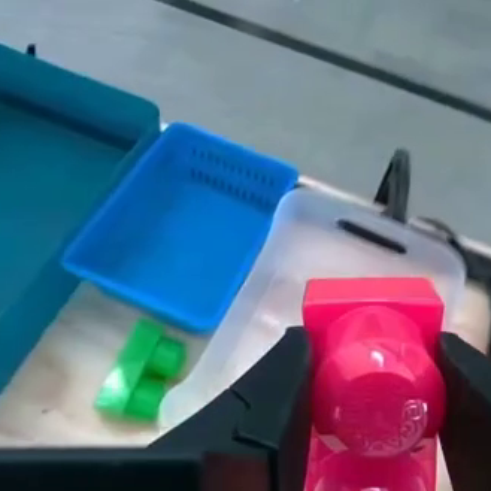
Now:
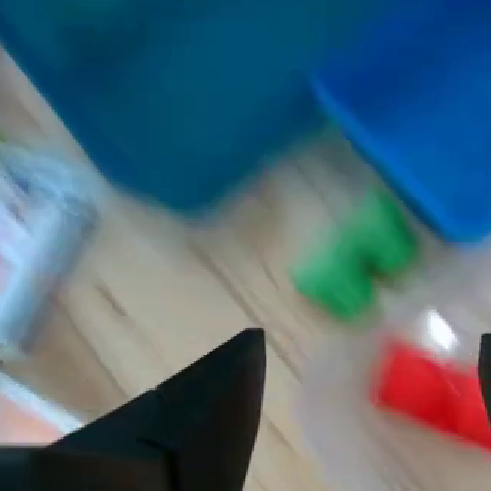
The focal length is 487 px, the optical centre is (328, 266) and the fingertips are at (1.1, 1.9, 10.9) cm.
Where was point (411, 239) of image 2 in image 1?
[178, 345]
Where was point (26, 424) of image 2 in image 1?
out of view
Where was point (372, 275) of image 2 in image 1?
[160, 380]
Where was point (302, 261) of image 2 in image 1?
[98, 393]
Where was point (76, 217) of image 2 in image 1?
out of view
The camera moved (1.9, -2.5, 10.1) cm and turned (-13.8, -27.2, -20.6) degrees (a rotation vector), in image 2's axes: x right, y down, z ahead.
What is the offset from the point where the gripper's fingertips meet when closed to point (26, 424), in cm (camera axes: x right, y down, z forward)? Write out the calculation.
In image 1: out of view, so can't triangulate
Estimated depth ≈ 24.3 cm
Right of the camera ≈ -15.3 cm
Down from the camera ≈ 8.0 cm
From the fingertips = (right, down, depth) - fingertips = (-15.3, 8.0, 24.3) - (1.1, 1.9, 10.9) = (-16.4, 6.1, 13.4) cm
Would closing now pinch that exact spot? no
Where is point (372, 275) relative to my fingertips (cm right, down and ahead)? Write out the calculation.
In image 1: (160, 380)
Lens distortion: small
Without the rotation = (160, 380) rotated by (13.8, 27.2, 20.6) degrees = (388, 237)
Shift in y = 237 - 275 = -38 px
Pixels from centre = 237 - 266 = -29 px
Depth = (focal length × move down - pixels from centre × move ahead) / shift = (487 × (-2.5) - (-29) × 10.1) / (-38) = (-1217.5 - (-292.9)) / (-38) = -924.6 / (-38) = 24.3 cm
Right of the camera = (x - centre x) × depth / focal length = (372 - 328) × 24.3 / 487 = 2.2 cm
Down from the camera = (y - centre y) × depth / focal length = (275 - 266) × 24.3 / 487 = 0.4 cm
From the fingertips = (right, down, depth) - fingertips = (2.2, 0.4, 24.3) - (1.1, 1.9, 10.9) = (1.1, -1.5, 13.4) cm
Would closing now pinch that exact spot? no
